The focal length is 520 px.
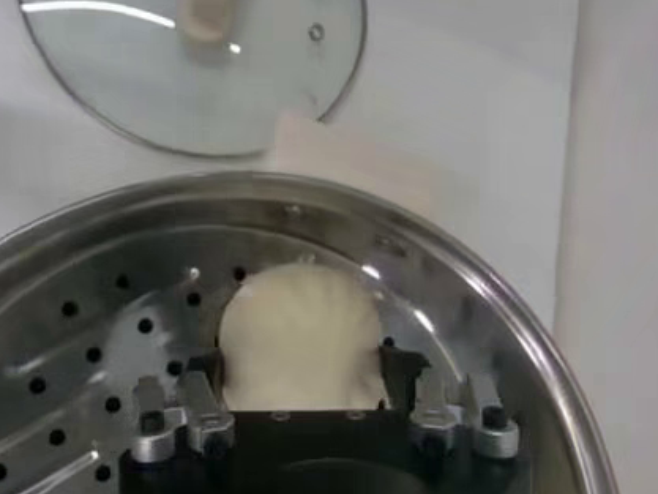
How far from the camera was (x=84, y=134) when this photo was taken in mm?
371

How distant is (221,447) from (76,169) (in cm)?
28.8

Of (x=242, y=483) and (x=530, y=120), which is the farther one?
(x=530, y=120)

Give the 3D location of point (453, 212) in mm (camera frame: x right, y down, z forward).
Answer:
(109, -31, 473)

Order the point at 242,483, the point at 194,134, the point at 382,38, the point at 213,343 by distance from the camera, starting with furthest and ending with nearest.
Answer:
the point at 382,38
the point at 194,134
the point at 213,343
the point at 242,483

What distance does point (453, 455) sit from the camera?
0.160 meters

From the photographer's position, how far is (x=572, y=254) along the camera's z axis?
20.15 inches

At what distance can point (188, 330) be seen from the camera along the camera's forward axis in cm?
23.3

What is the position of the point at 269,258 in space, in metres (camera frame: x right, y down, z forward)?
(-0.030, 0.005, 0.250)

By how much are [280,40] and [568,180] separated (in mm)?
312

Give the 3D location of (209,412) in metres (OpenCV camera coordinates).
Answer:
(-0.038, 0.052, 0.160)

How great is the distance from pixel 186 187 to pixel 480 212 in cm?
34.5

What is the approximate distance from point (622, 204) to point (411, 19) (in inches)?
9.97

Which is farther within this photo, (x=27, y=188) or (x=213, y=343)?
(x=27, y=188)

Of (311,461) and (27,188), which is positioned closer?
(311,461)

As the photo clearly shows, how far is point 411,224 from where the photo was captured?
0.211 m

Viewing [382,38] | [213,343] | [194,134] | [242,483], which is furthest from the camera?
[382,38]

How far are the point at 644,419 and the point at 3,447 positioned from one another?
432 millimetres

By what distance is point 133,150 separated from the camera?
1.253ft

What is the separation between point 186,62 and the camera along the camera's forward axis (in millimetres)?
401

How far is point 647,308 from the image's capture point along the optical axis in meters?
0.442

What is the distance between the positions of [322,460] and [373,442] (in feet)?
0.061

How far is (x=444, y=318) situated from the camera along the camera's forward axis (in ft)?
0.830
